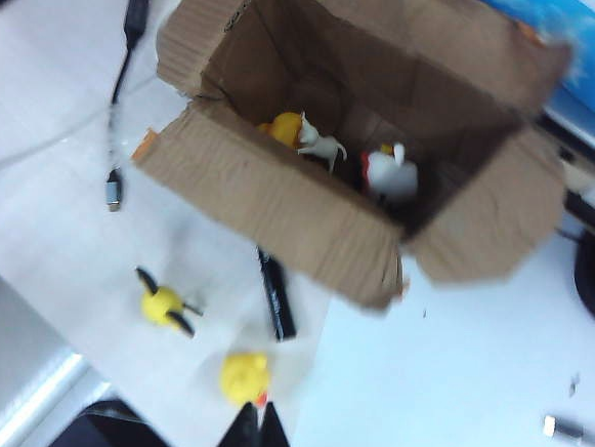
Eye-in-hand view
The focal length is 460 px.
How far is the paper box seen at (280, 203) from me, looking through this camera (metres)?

From where the picture was taken, the paper box seen at (280, 203) is about 0.303 metres away.

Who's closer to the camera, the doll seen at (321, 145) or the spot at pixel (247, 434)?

Comparing the doll seen at (321, 145) with the spot at pixel (247, 434), the nearer to the camera is the spot at pixel (247, 434).

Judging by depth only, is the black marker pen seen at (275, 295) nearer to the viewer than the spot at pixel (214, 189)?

nope

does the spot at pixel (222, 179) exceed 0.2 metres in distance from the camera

yep

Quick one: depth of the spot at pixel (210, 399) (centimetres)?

Along the camera's viewing axis, the spot at pixel (210, 399) is 38.3 centimetres out.

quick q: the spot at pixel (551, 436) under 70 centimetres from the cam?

yep

